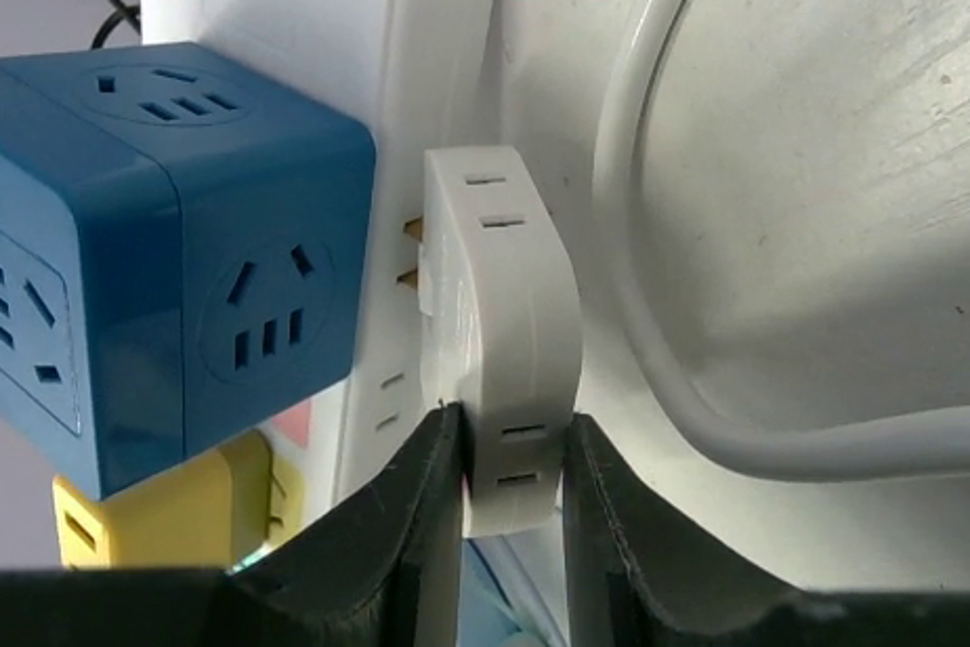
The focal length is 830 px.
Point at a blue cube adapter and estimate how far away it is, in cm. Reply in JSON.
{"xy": [129, 259], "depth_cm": 12.0}
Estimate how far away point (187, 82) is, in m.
0.15
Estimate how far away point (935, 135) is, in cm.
9.2
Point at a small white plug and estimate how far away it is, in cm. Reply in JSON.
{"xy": [502, 309], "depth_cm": 12.9}
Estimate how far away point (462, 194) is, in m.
0.14
